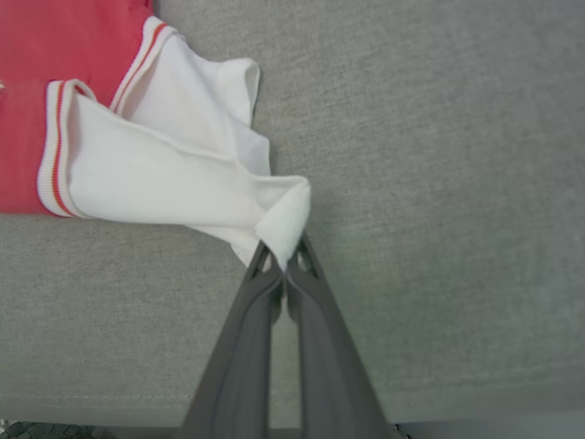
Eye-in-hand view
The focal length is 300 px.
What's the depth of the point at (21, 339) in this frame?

16.1 centimetres.

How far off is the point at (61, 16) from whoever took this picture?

16.5 centimetres.

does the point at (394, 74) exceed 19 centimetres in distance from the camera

No.

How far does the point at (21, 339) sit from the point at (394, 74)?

24.4 centimetres.

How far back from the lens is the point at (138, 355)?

15.0 centimetres.

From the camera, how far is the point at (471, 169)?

11.9 centimetres.

